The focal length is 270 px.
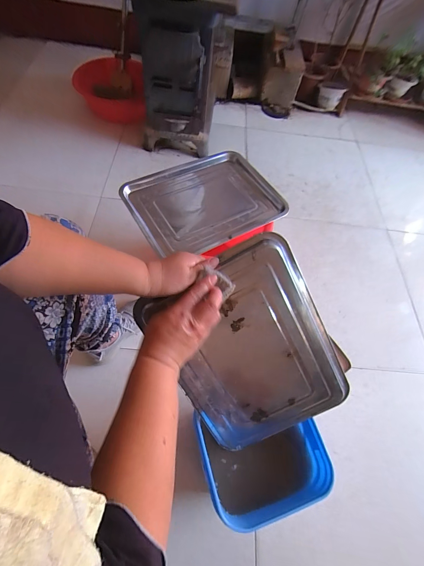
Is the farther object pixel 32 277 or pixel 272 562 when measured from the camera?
pixel 272 562

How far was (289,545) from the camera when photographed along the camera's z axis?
0.623 meters

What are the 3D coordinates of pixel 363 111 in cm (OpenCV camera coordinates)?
(80.2, -90.8, 147.2)

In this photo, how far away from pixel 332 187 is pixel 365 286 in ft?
1.579

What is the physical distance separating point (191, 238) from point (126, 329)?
0.319 metres

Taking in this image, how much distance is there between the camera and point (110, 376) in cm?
78.1

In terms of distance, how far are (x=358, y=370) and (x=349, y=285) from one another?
320mm

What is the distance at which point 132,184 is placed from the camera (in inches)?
28.13

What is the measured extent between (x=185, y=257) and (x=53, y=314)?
219mm

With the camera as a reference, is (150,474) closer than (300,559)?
Yes

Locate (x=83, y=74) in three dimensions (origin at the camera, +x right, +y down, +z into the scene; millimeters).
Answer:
(-644, -1037, 1356)

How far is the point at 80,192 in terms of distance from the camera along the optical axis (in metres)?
1.097

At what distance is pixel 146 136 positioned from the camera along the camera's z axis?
119.6 cm

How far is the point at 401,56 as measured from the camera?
1284 mm

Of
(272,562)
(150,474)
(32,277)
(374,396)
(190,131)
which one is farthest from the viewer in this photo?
(190,131)

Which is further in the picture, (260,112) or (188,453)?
(260,112)

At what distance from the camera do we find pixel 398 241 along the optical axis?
46.47 inches

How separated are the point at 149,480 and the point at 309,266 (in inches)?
36.72

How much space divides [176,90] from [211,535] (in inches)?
54.62

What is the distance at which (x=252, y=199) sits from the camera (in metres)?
0.769

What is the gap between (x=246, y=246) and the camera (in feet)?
1.432

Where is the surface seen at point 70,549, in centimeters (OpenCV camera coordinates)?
(-8.2, 15.3, 15.2)

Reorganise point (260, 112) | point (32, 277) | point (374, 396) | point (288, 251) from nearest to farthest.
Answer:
point (32, 277) → point (288, 251) → point (374, 396) → point (260, 112)
